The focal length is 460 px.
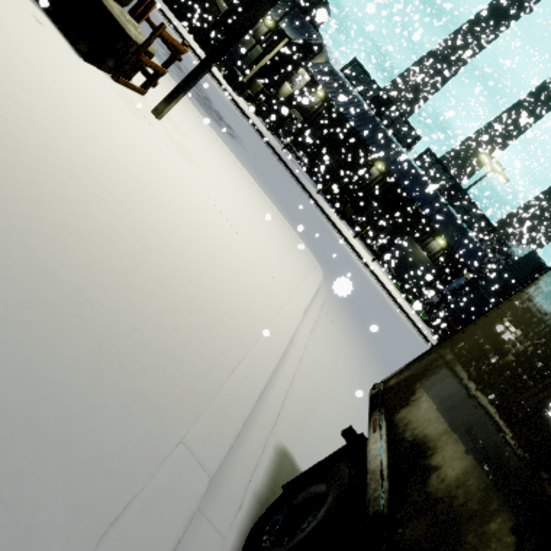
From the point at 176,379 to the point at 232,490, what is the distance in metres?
0.96

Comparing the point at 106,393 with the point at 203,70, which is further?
the point at 203,70

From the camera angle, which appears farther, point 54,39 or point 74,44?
point 74,44

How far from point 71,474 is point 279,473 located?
2609mm

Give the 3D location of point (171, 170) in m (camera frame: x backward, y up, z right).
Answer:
(-7.21, 1.65, -1.64)

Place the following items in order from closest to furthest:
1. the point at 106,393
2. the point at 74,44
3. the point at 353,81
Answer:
1. the point at 106,393
2. the point at 74,44
3. the point at 353,81

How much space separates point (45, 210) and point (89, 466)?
209 centimetres

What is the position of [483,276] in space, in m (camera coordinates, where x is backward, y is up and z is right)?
(-41.75, -0.04, 18.33)

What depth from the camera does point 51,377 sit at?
2.58m

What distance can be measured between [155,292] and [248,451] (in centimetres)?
165

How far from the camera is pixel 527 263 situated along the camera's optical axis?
125 feet

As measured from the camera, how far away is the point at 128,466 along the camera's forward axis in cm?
262

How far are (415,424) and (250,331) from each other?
2593 millimetres

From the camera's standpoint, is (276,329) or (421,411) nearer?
(421,411)

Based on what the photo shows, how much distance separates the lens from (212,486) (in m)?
3.44

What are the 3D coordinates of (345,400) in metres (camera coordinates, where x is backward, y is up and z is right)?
(-7.73, -2.07, 1.15)

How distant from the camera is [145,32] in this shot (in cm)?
1733

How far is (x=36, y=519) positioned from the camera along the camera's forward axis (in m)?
2.01

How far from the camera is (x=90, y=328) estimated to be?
314 cm

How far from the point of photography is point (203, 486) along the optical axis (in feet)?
9.86

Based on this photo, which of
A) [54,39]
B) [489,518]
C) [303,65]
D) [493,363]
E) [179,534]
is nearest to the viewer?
[489,518]

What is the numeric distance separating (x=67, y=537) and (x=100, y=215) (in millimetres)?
2940

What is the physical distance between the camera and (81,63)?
705 cm
